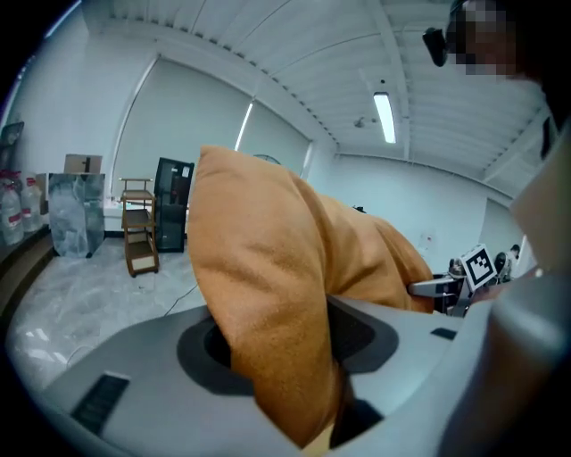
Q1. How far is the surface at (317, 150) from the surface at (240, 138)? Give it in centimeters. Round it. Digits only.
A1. 194

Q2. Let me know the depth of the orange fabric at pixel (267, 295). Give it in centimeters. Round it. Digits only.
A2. 7

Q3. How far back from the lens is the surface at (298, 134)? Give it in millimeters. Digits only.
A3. 2748

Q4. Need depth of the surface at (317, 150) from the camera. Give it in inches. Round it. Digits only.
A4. 120

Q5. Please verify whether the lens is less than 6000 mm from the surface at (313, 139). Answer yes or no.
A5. yes

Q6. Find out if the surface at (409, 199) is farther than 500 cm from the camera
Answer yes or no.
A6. no

